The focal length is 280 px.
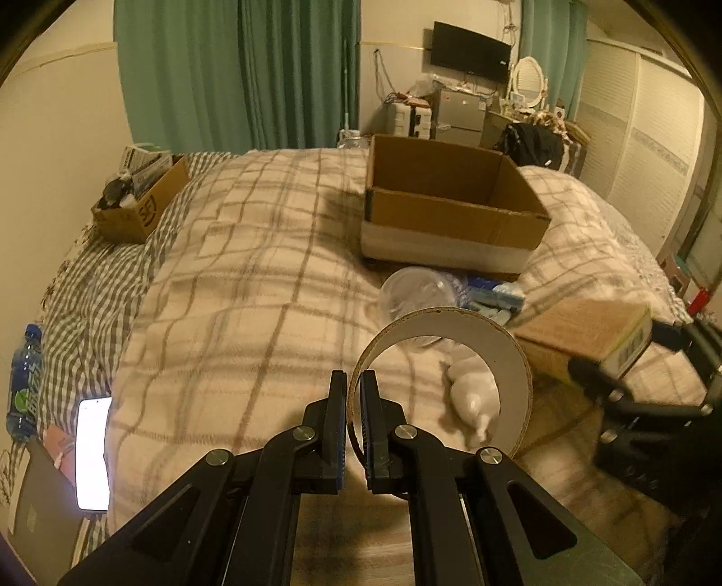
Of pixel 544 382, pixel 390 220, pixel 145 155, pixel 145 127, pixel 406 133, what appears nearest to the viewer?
pixel 544 382

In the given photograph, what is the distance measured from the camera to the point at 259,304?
0.657 ft

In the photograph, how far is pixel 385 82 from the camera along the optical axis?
1684mm

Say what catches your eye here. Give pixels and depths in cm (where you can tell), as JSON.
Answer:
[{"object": "blue packet", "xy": [497, 293], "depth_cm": 27.0}, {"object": "blue bottle", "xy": [24, 383]}, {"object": "bed", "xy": [253, 289], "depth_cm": 21.7}, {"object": "cardboard ring", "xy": [456, 356]}, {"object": "clear plastic bottle", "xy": [413, 293]}, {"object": "big open cardboard box", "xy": [451, 212], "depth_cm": 25.5}]

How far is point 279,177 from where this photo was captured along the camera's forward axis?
1.231 ft

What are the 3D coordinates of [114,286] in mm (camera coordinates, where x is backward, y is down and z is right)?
(-328, -36, -382)

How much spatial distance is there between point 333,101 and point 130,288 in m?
2.269

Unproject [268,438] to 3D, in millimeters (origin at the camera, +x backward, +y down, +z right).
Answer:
(-122, 64, -40)

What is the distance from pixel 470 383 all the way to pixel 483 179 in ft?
1.204

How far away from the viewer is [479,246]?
0.283 m

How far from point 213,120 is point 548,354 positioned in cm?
180.2

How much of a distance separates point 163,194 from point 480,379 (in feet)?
2.015

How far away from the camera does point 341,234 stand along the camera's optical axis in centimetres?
33.4

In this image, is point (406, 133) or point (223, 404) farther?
point (406, 133)

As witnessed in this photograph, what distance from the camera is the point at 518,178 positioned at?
0.311 metres

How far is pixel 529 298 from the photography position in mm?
280

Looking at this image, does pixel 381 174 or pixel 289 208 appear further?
pixel 381 174

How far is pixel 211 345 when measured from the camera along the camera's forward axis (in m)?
0.168
